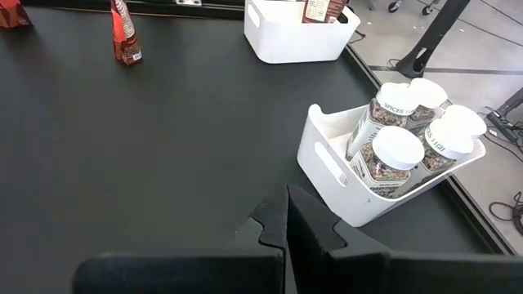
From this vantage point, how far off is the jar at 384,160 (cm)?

24.6 centimetres.

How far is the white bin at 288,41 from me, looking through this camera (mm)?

465 millimetres.

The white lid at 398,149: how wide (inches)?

1.7 inches.

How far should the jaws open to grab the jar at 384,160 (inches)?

2.6 inches.

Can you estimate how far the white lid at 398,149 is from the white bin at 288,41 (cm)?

30.2 centimetres.

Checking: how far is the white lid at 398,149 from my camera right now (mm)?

245 millimetres.

